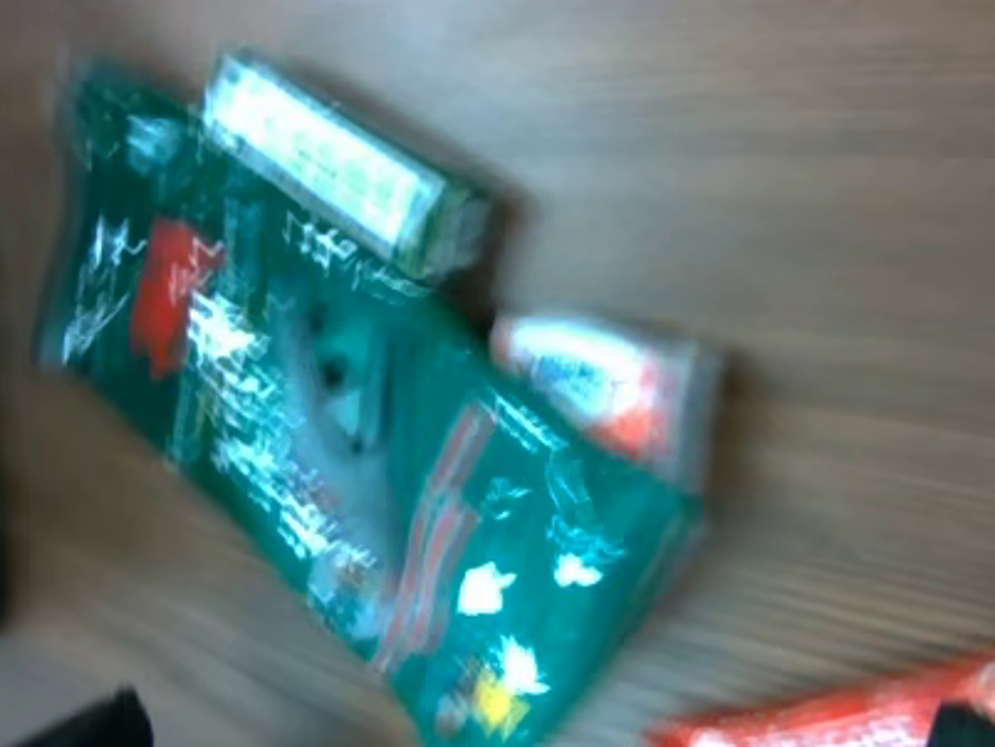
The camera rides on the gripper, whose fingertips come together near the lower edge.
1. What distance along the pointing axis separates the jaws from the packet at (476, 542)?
12.5 cm.
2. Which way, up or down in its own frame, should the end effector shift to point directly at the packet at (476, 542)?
Down.
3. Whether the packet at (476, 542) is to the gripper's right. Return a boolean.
False
